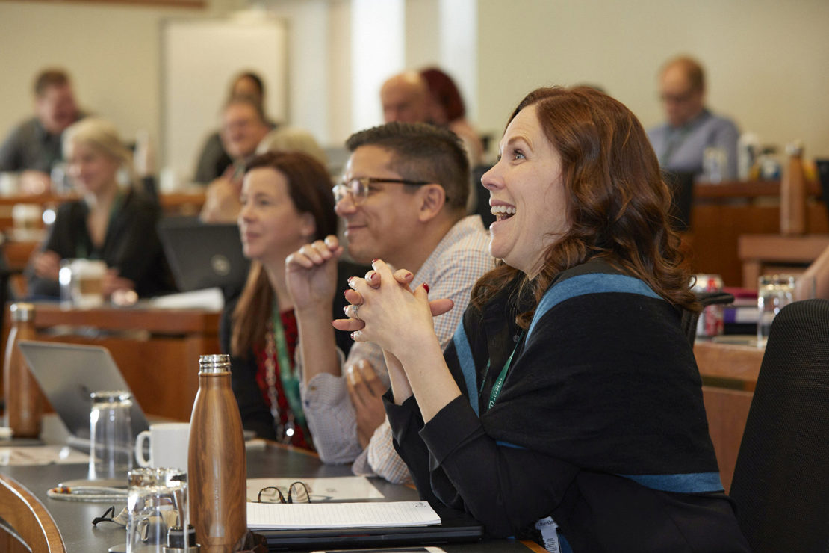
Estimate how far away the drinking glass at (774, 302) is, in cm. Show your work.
Opposite edges: (762, 275), (762, 345)
True size ≈ 15.0 cm
Apparent size = 345 - 275 = 70 px
Focal length ≈ 2050 px
Depth = focal length · true size / apparent size = 2050 · 15.0 / 70 = 439.3 cm
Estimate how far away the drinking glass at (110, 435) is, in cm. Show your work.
Opposite edges: (112, 391), (110, 479)
True size ≈ 14.3 cm
Apparent size = √((112 - 110)² + (479 - 391)²) = 88 px
Depth = focal length · true size / apparent size = 2050 · 14.3 / 88 = 333.1 cm
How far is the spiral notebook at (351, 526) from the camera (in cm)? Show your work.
Opposite edges: (248, 528), (478, 523)
True size ≈ 26.0 cm
Apparent size = √((478 - 248)² + (528 - 523)²) = 230 px
Depth = focal length · true size / apparent size = 2050 · 26.0 / 230 = 231.7 cm
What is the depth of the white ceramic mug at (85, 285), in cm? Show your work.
Opposite edges: (59, 275), (105, 275)
True size ≈ 17.0 cm
Apparent size = 105 - 59 = 46 px
Depth = focal length · true size / apparent size = 2050 · 17.0 / 46 = 757.6 cm
